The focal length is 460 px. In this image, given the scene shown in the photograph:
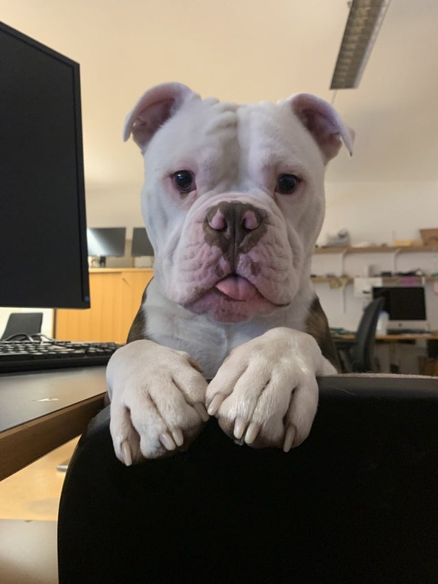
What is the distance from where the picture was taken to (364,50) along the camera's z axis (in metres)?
3.15

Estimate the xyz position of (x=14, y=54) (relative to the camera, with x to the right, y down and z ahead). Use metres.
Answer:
(-0.44, -0.52, 1.00)

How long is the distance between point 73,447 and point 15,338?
502mm

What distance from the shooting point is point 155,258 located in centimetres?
100

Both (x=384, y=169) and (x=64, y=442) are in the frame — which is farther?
(x=384, y=169)

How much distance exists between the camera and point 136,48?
3.28 metres

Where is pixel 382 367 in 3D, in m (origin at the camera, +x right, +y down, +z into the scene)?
(2.03, 0.94, 5.72)

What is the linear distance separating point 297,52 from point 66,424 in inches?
138

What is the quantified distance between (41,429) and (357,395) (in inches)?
11.5

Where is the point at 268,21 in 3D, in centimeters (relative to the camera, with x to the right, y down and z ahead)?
(32, -175, 297)

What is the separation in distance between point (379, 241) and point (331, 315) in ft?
3.88

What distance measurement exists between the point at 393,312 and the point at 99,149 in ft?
12.8

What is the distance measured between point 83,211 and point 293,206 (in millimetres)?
520

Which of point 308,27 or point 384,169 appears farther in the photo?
point 384,169

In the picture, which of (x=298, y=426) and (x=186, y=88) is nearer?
(x=298, y=426)

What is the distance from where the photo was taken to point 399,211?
6184 mm

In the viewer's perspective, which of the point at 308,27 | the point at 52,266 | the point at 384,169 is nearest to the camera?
the point at 52,266

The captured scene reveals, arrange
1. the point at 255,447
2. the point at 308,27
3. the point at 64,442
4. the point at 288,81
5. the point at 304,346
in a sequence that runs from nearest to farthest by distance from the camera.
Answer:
the point at 255,447
the point at 64,442
the point at 304,346
the point at 308,27
the point at 288,81

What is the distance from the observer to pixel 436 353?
5.52 metres

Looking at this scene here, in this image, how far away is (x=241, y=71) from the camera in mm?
3615

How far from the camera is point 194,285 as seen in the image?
31.4 inches

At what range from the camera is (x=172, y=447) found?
1.37 feet

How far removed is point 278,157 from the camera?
886 mm
